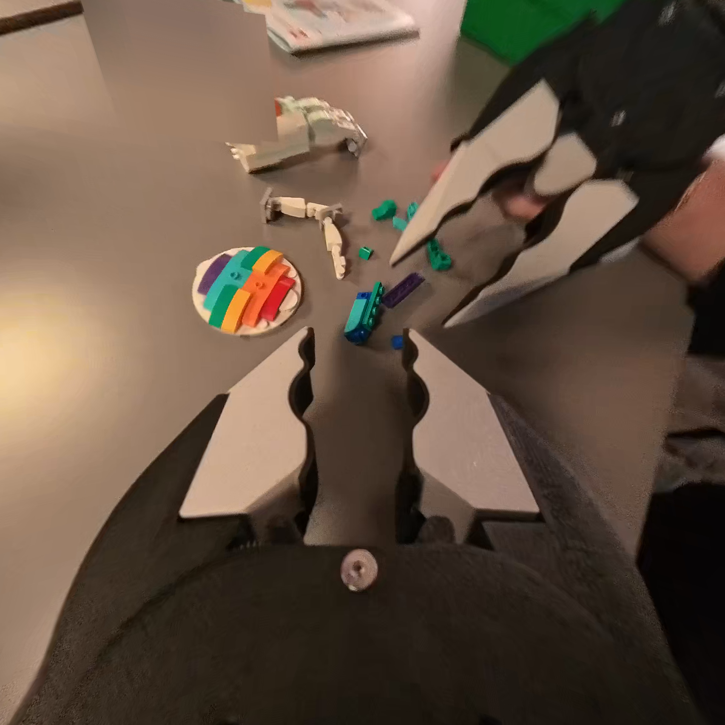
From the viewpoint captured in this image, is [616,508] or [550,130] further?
[616,508]

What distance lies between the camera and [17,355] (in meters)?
0.157

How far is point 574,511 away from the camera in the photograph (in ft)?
0.207

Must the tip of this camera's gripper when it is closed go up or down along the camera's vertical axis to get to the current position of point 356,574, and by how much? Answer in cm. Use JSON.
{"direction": "down", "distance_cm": 5.2}

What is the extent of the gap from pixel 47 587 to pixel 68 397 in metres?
0.082

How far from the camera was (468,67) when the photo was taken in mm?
342

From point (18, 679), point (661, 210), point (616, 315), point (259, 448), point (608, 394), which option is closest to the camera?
point (259, 448)

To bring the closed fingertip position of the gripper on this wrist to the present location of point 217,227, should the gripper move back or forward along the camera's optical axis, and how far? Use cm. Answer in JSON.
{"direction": "forward", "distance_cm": 5.5}

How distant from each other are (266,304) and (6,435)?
135mm

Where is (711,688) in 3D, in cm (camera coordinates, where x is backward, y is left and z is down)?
(-16.6, -19.1, 17.8)

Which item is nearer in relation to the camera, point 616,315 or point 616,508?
point 616,508

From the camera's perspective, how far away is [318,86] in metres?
0.287

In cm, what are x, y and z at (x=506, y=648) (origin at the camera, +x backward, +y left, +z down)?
(-4.2, -2.0, 4.0)

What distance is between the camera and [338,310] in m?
0.196

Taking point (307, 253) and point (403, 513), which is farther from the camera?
point (307, 253)

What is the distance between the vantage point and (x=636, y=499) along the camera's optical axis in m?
0.175

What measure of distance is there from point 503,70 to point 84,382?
502 mm

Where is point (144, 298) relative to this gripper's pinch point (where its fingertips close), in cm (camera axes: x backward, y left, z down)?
(-2.7, 12.9, -2.3)

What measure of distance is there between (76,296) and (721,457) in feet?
2.585

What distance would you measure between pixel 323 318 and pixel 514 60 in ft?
1.345

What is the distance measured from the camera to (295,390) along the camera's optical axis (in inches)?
3.76

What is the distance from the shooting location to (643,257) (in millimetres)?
261

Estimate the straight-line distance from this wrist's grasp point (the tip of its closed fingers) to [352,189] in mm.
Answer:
150

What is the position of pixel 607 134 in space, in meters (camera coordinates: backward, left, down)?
(-0.140, -0.112, -0.105)

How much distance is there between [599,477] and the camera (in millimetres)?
177

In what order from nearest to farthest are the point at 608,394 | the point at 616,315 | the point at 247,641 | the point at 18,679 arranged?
the point at 247,641, the point at 18,679, the point at 608,394, the point at 616,315

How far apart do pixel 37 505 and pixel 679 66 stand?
1.111 ft
